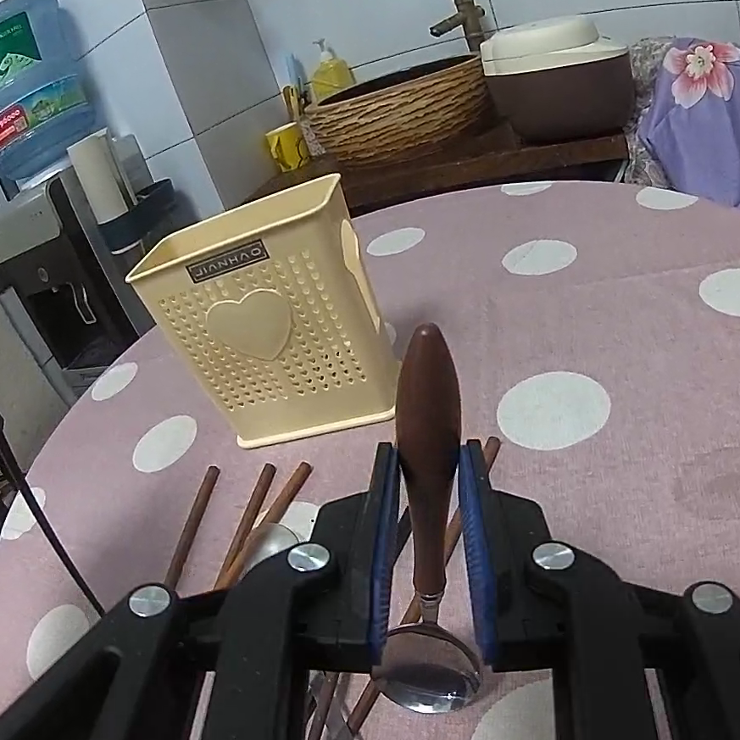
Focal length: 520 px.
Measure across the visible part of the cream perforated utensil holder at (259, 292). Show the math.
True size ≈ 16.8 cm
Opposite edges: (228, 211), (297, 438)
Size in pixels = √((297 − 228)² + (438 − 211)²) = 237 px
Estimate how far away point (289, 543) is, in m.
0.274
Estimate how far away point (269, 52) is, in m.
1.199
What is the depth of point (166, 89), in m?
0.895
